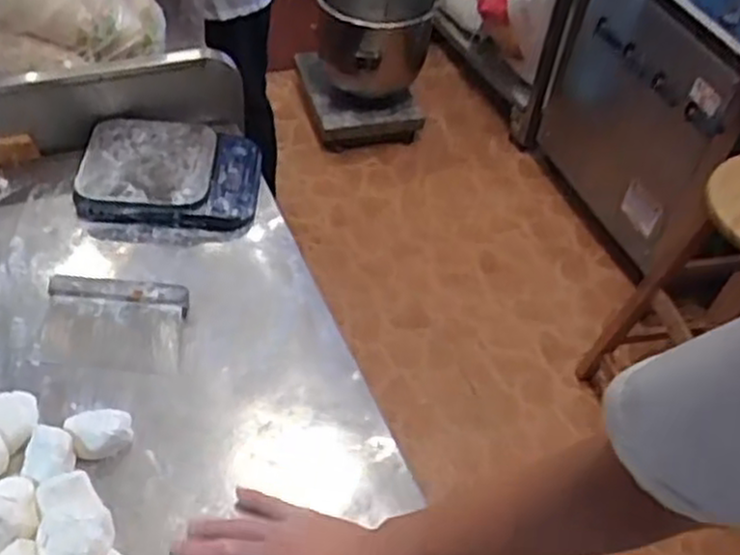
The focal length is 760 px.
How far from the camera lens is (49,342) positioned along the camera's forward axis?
730 millimetres

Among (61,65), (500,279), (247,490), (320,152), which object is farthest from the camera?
(320,152)

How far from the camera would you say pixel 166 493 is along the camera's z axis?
0.64m

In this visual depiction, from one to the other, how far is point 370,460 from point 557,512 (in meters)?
0.21

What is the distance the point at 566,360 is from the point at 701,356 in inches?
56.18

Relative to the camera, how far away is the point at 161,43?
3.439ft

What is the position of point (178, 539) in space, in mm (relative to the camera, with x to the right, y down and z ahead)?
(-162, 221, 612)

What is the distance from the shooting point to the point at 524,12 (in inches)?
88.38

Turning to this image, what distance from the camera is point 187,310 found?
0.78 meters

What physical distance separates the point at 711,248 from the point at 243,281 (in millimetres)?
1045

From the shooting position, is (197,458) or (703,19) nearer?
(197,458)

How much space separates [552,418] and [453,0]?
1.41 metres

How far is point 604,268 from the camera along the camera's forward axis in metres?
2.02

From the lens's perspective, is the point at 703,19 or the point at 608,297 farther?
the point at 608,297

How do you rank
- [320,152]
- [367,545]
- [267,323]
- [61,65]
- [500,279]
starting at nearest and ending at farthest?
[367,545] → [267,323] → [61,65] → [500,279] → [320,152]

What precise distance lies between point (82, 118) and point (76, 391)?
0.40 m

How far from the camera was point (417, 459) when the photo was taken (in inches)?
60.95

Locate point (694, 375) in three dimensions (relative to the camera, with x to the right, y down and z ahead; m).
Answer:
(0.162, 0.051, 0.397)

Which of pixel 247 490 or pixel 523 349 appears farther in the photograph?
pixel 523 349

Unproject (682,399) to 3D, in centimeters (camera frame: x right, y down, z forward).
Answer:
(15.6, 6.3, 39.5)

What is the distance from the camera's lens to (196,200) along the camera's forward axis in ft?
2.85

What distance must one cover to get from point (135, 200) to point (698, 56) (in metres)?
1.29

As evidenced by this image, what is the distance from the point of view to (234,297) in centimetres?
80.4
